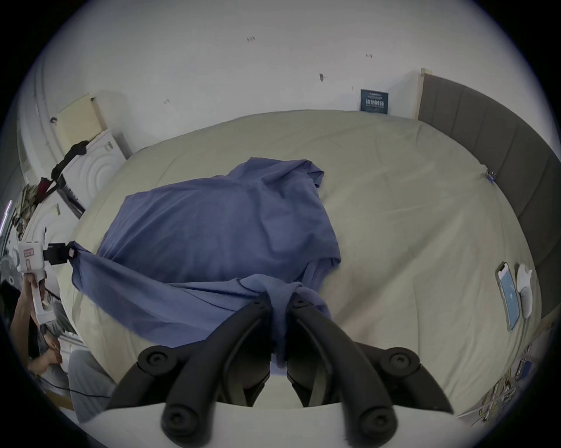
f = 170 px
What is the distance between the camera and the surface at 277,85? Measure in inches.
~27.2in
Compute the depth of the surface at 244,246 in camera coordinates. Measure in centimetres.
~23.7cm
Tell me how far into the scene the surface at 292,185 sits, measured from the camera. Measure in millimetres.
~283mm
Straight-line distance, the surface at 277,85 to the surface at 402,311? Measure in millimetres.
~1028mm
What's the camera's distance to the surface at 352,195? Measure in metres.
~0.276m
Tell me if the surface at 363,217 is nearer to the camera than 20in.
Yes
